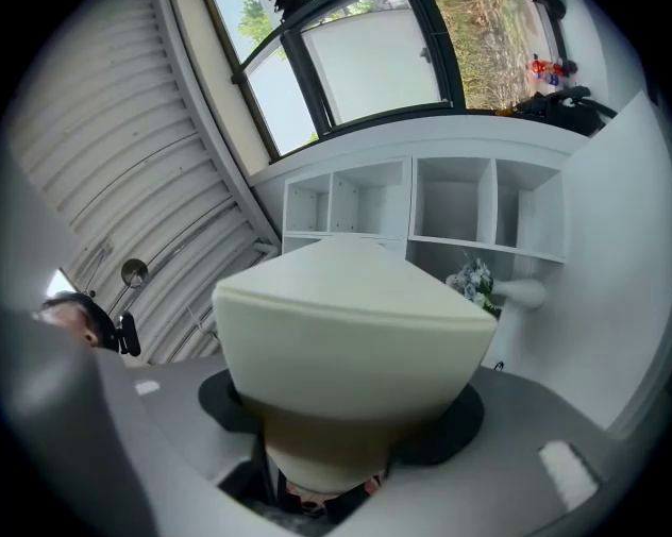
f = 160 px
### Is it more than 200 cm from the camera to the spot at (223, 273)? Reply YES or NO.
NO.

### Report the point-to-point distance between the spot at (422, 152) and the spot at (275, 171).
approx 101.8 cm

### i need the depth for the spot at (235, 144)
About 101.3 cm.

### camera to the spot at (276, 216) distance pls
Roughly 145.7 cm.

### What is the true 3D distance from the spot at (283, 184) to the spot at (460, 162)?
112.2 cm or so.

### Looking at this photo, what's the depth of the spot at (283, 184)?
It's about 110.2 cm away.

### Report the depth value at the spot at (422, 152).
Its depth is about 39.4 cm.

